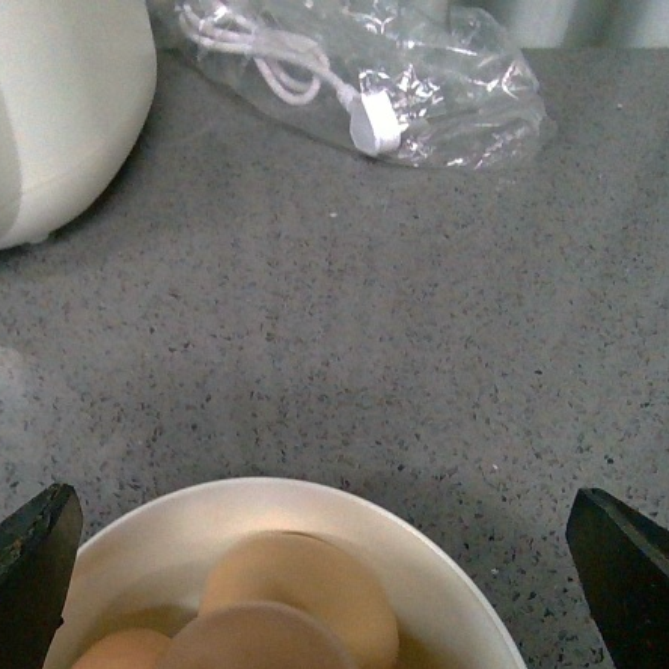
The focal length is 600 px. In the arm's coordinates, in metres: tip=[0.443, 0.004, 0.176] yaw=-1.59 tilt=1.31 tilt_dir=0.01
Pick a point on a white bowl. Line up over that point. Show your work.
White bowl: pixel (142, 568)
Where the gripper would land: (318, 618)
Gap right in the picture ≈ -0.044 m
Gap up in the picture ≈ 0.017 m
Picture right, in the arm's axes = (cos(yaw), sin(yaw)) = (cos(-1.59), sin(-1.59)) = (-0.019, -1.000)
Picture up, in the arm's axes = (-sin(yaw), cos(yaw)) = (1.000, -0.019)
Move = gap right × picture right + gap up × picture up = -0.044 × (-0.019, -1.000) + 0.017 × (1.000, -0.019) = (0.018, 0.044) m
Goal = tip + move = (0.443, 0.004) + (0.018, 0.044) = (0.461, 0.048) m
Distance to move = √(0.018² + 0.044²) = 0.048 m
Lined up before the move (within 0.02 m)? 0.048 ≥ 0.02, so no
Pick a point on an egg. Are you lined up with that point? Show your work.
Egg: pixel (300, 571)
Where the gripper would land: (318, 618)
Gap right in the picture ≈ -0.003 m
Gap up in the picture ≈ 0.011 m
Picture right, in the arm's axes = (cos(yaw), sin(yaw)) = (cos(-1.59), sin(-1.59)) = (-0.019, -1.000)
Picture up, in the arm's axes = (-sin(yaw), cos(yaw)) = (1.000, -0.019)
Move = gap right × picture right + gap up × picture up = -0.003 × (-0.019, -1.000) + 0.011 × (1.000, -0.019) = (0.011, 0.003) m
Goal = tip + move = (0.443, 0.004) + (0.011, 0.003) = (0.454, 0.007) m
Distance to move = √(0.011² + 0.003²) = 0.011 m
Lined up (within 0.02 m)? 0.011 < 0.02, so yes
